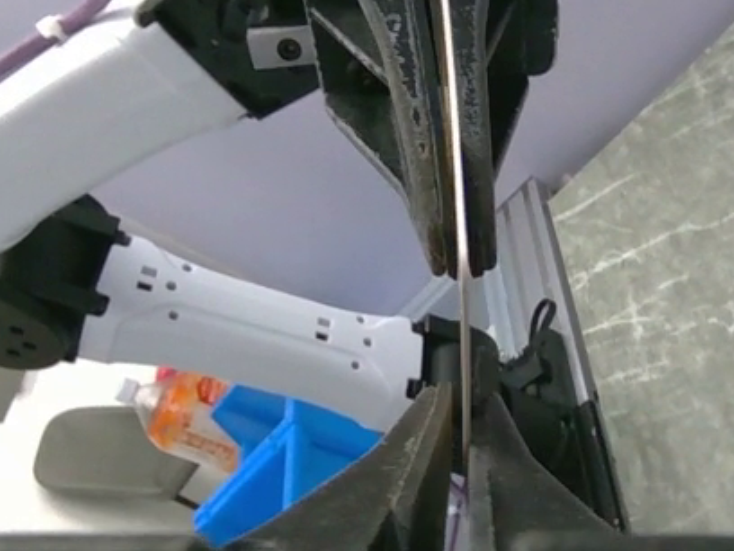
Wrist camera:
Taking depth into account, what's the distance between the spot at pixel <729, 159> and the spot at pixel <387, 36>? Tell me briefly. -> 48.9 cm
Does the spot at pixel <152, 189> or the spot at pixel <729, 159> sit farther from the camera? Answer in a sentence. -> The spot at pixel <152, 189> is further.
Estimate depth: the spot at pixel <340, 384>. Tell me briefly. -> Depth: 48.8 cm.
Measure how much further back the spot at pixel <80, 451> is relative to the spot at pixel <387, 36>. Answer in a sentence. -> Depth difference is 246.2 cm.
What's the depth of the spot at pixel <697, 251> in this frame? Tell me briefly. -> About 54.2 cm from the camera.
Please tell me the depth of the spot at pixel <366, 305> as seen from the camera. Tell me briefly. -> Close to 89.6 cm.
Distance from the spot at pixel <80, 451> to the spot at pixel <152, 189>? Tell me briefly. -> ~204.5 cm
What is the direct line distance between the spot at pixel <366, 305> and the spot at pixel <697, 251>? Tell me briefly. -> Roughly 43.0 cm in a straight line.
